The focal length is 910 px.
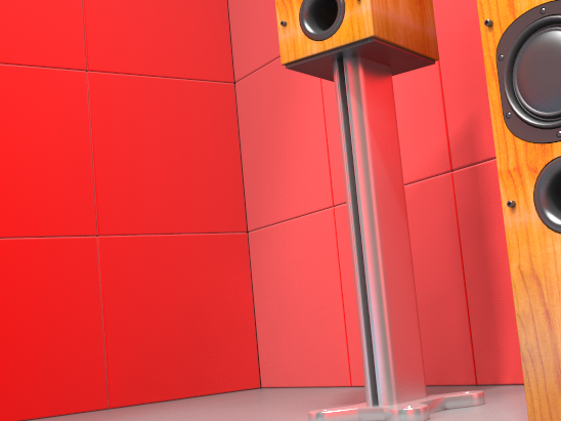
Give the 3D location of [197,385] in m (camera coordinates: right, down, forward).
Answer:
(-0.25, 0.53, 2.79)

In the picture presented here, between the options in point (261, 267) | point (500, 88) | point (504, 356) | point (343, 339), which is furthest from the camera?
point (261, 267)

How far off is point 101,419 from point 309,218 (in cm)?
81

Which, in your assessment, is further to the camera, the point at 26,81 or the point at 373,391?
the point at 26,81

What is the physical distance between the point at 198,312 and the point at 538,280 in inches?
70.3

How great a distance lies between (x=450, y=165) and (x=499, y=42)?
3.03 feet

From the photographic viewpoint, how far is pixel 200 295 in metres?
2.84

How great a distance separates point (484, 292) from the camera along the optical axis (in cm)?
203

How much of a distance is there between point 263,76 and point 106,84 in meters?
0.48

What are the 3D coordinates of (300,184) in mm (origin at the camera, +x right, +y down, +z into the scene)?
(60, -76, 2687)

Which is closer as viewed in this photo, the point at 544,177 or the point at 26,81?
the point at 544,177

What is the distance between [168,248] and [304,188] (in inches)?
18.6

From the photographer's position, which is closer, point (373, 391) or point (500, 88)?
point (500, 88)

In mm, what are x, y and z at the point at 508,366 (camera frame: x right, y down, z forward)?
(500, 342, 1964)

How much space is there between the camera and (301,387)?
2.69 meters

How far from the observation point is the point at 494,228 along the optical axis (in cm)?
200

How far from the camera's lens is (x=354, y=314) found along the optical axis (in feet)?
8.06

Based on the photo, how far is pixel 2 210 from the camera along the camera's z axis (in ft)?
8.46

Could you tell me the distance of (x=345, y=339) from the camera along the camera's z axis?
2.49 metres

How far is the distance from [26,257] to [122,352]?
388 mm

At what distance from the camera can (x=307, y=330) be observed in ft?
8.73

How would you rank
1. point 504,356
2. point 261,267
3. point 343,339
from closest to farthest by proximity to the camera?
point 504,356, point 343,339, point 261,267

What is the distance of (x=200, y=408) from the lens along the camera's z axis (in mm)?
2289
